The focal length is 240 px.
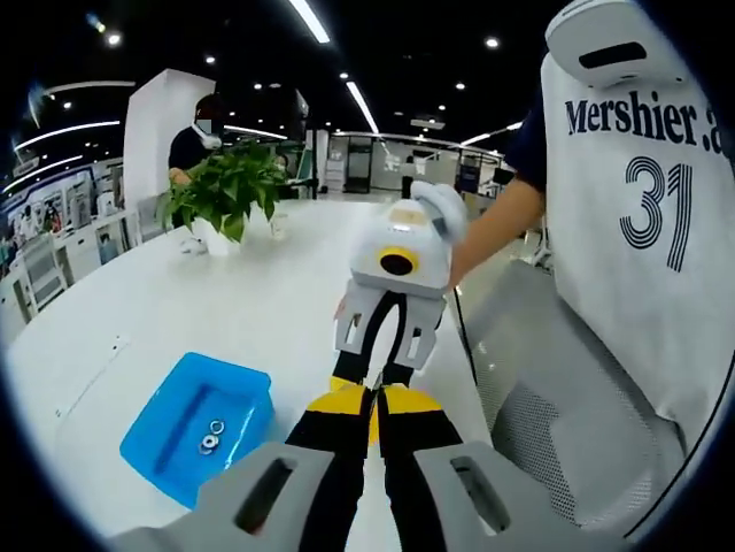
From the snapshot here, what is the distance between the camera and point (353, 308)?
19.9 centimetres

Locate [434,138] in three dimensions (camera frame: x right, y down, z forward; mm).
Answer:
(1586, -3475, 5228)

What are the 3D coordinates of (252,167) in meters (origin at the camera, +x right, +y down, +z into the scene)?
(-0.321, -0.295, 0.547)

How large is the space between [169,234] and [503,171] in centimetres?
526.4

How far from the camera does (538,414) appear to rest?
0.209 m

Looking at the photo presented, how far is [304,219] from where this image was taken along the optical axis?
1.115 metres

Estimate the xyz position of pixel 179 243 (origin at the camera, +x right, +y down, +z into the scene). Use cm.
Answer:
(-75.9, -13.4, 73.1)

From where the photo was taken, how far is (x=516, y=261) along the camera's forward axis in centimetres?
34.3

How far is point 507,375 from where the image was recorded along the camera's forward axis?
0.287m

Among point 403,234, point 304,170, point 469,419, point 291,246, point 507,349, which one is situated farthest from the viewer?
point 304,170

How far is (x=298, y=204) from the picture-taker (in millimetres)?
1563

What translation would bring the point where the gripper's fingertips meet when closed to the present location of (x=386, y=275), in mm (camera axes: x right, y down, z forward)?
(8, -60, 64)

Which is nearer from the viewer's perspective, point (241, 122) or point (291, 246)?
point (291, 246)

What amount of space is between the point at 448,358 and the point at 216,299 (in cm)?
44.8

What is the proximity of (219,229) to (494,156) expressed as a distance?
20.979 ft

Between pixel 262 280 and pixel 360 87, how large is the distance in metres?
4.429

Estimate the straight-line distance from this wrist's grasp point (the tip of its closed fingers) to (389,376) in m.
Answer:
0.061

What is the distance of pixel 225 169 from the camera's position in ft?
1.678

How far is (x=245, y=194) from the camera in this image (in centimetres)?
53.7

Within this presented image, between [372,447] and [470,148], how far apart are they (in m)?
6.623

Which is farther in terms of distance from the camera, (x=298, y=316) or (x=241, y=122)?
(x=241, y=122)

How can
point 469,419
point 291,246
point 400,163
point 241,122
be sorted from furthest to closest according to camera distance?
1. point 400,163
2. point 241,122
3. point 291,246
4. point 469,419

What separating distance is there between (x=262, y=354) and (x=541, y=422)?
15.03 inches

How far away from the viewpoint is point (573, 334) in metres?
0.217

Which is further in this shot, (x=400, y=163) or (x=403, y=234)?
(x=400, y=163)

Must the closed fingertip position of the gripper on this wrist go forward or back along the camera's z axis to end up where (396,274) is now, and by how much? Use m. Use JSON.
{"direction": "forward", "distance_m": 0.060}

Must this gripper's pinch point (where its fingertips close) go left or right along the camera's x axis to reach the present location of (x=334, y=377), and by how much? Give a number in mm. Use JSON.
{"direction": "left", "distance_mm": 32}
